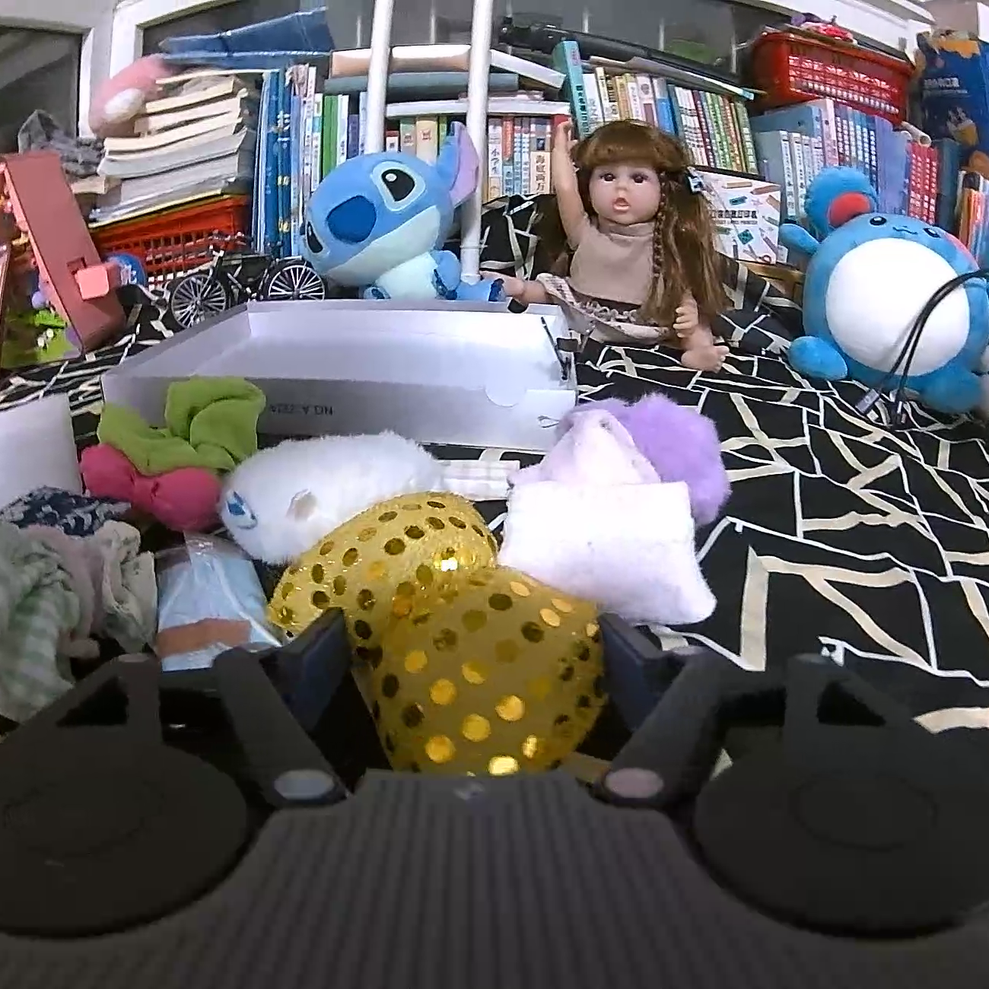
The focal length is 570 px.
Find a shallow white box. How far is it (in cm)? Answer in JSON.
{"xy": [319, 358], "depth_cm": 43.4}
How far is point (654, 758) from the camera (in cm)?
6.6
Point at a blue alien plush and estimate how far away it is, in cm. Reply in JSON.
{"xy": [378, 221], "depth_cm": 45.7}
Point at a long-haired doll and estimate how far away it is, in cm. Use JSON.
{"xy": [636, 224], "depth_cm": 46.8}
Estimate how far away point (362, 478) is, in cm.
20.8
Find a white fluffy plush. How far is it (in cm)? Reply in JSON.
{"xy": [297, 489], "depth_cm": 20.5}
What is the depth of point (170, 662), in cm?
15.1
